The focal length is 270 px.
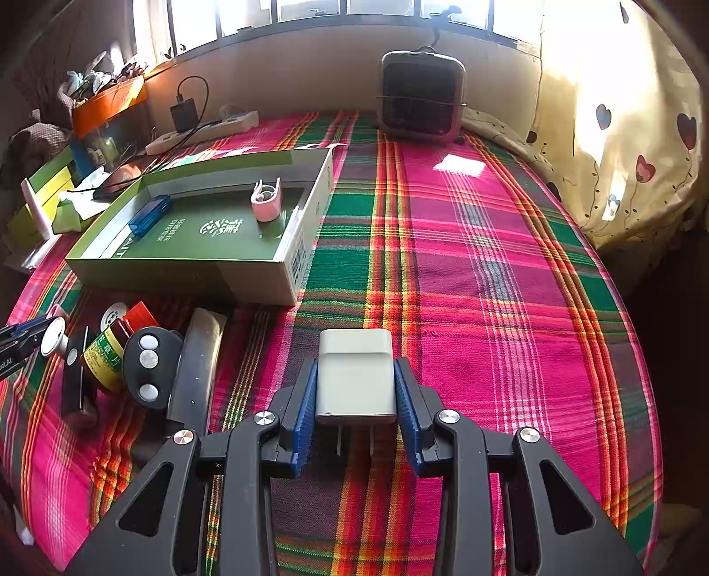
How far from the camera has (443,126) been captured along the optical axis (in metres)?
0.294

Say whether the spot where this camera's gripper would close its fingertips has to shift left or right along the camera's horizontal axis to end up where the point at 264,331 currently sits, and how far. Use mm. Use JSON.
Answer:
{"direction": "left", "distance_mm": 49}

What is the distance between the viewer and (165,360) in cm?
11.5

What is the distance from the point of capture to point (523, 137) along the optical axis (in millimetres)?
387

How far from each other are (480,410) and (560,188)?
424 mm

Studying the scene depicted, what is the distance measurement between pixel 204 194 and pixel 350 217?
0.545 feet

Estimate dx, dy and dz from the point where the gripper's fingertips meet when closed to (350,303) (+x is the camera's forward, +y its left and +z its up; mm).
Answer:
(25, 2, 33)

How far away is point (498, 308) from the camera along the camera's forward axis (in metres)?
0.150

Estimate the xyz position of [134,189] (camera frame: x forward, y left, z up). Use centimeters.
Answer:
(22.6, 25.6, 12.6)

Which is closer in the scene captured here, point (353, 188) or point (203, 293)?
point (203, 293)

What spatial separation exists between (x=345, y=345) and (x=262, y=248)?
0.105 meters

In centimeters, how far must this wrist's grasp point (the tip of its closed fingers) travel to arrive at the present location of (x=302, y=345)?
3.1

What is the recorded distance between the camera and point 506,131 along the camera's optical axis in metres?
0.366

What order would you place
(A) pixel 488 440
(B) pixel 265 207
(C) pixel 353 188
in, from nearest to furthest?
(A) pixel 488 440 < (B) pixel 265 207 < (C) pixel 353 188

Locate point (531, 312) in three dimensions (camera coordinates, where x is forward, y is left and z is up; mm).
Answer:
(146, -114, -9)

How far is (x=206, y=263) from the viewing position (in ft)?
0.422

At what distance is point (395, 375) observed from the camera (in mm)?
110

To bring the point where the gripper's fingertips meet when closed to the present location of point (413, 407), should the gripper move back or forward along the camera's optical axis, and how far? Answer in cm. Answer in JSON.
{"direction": "back", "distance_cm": 4.6}

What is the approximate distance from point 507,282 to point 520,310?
23 mm

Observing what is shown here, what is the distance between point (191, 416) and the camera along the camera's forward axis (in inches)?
4.00

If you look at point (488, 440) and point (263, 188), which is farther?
point (263, 188)

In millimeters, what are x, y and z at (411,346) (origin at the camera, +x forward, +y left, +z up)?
(137, -30, -25)

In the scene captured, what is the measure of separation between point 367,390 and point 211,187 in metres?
0.260

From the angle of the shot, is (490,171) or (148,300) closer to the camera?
(148,300)

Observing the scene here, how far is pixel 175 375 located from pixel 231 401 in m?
0.032

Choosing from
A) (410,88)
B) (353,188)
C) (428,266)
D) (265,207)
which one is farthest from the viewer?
(410,88)

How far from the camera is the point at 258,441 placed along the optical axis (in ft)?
0.221
